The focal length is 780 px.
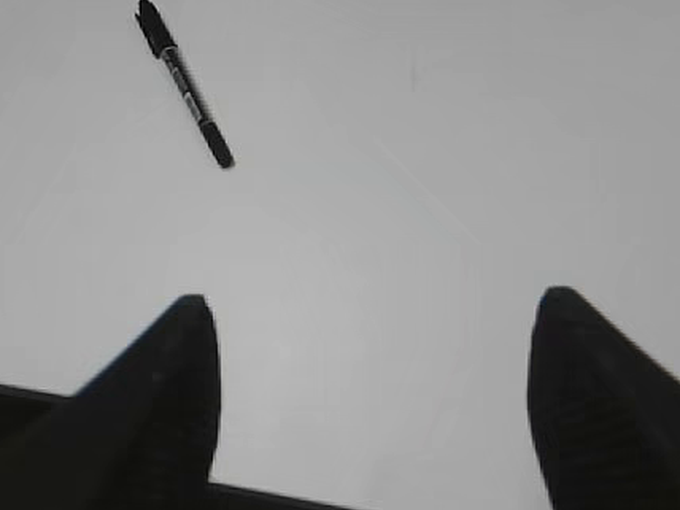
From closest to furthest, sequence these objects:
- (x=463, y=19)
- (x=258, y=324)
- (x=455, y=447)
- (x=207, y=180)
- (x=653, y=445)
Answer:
(x=653, y=445)
(x=455, y=447)
(x=258, y=324)
(x=207, y=180)
(x=463, y=19)

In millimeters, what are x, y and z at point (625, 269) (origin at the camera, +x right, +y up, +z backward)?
(134, -7, -363)

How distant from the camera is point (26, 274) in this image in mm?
397

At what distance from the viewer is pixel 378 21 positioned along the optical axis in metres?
0.459

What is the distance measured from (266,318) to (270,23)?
7.70 inches

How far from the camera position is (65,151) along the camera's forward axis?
43.3cm

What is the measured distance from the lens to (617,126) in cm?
40.3

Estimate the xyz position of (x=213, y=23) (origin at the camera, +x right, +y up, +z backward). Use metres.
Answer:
(-0.077, 0.141, -0.471)

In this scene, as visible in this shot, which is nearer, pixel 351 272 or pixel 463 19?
pixel 351 272

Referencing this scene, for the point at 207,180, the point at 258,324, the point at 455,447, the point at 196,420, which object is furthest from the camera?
the point at 207,180

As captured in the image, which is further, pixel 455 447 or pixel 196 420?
pixel 455 447

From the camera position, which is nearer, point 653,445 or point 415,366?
point 653,445

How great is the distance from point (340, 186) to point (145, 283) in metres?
0.107

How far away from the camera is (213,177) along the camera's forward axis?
41.4cm

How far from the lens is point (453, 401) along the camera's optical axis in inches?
13.45

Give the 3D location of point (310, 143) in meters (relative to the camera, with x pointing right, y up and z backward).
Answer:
(-0.016, 0.060, -0.418)

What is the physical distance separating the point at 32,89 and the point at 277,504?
0.278 m

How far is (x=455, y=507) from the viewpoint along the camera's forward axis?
12.65 inches

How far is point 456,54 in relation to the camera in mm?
440

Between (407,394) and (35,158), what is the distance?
0.241 metres

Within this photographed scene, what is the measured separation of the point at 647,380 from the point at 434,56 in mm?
374

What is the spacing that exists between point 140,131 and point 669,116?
11.30 inches

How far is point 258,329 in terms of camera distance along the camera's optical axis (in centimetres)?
36.8
